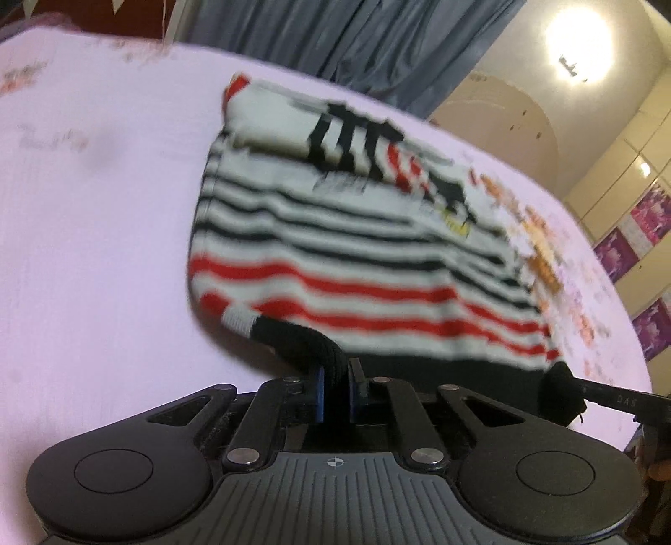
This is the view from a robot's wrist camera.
Input: Range to the small striped sweater @ 357,251? In inches, please. Number only.
Output: 10.5
Input: Work out how far the pink bed sheet @ 84,251 is from the camera's viewpoint. In inches, please. Number only.
Output: 5.9
Input: Okay, how far behind the spot at 575,297 does the spot at 550,156 sit? In inches, please. Number only.
Output: 57.3
Input: depth from camera for the spot at 352,37
In inches, please. Number only.
Output: 46.8
Input: How far does the spot at 446,103 lie from the point of view of this shot? In inches, please. Number only.
Output: 62.8
Input: What's the z-distance of the spot at 438,207 from the camera? In inches, please. Number only.
Output: 15.6
Input: If you measured straight from the pink bed sheet @ 84,251 to the spot at 446,103 with a ruler, what would you get? In inches, please. Number only.
Output: 79.0
Input: Guess how far the spot at 599,236 is from the lens. In inches, please. Number only.
Output: 81.7
